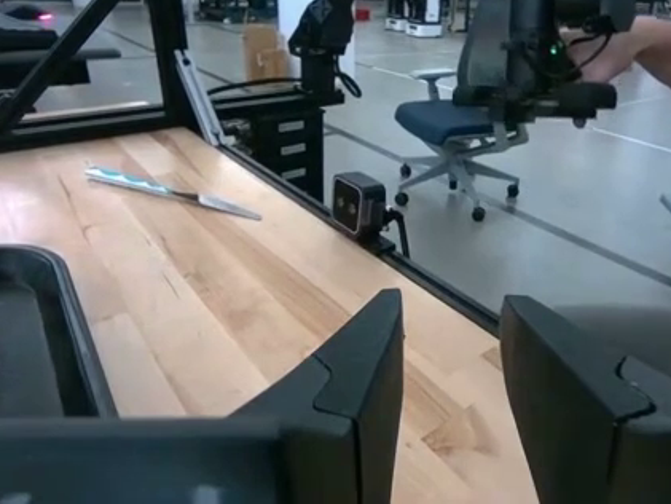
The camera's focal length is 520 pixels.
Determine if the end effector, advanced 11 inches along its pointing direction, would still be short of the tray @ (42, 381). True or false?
False.
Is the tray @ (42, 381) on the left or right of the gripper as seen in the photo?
Left.
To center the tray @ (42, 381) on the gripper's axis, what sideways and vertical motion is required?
Left: 8.9 inches, down: 5.4 inches.
